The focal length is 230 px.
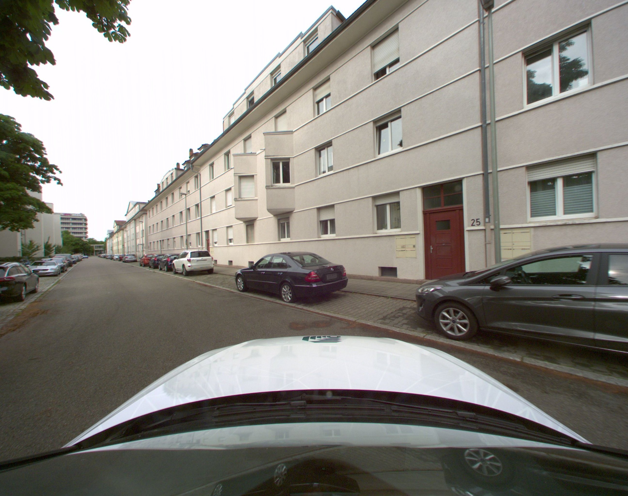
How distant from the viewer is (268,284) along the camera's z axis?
765 centimetres

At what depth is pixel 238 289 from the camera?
31.5 feet

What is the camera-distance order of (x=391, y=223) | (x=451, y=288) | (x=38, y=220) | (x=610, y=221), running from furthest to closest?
(x=38, y=220) > (x=391, y=223) > (x=610, y=221) > (x=451, y=288)

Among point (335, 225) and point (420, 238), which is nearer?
point (420, 238)

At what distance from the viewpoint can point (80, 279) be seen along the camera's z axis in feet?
54.6

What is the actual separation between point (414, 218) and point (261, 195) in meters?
10.4

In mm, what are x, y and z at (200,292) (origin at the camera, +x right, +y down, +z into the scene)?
(-4515, 1757, 9013)

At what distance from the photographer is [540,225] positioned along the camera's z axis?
6.05 metres

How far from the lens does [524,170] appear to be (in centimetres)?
630

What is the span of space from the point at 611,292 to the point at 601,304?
167 millimetres

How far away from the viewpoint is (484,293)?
3543mm

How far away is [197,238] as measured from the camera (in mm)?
25301

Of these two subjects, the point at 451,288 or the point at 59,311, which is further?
the point at 59,311

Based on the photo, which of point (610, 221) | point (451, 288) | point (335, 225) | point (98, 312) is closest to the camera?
point (451, 288)

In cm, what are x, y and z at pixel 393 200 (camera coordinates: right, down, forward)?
(288, -174, 901)

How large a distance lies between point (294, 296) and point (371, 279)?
4.02 metres

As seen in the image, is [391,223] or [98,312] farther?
[391,223]

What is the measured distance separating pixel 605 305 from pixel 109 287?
1620 cm

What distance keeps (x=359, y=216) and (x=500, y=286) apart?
684cm

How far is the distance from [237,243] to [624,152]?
724 inches

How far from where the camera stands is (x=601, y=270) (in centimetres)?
287

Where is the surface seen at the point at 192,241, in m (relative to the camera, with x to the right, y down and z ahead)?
(-14.02, -0.53, 26.09)

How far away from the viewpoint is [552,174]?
6.00 meters
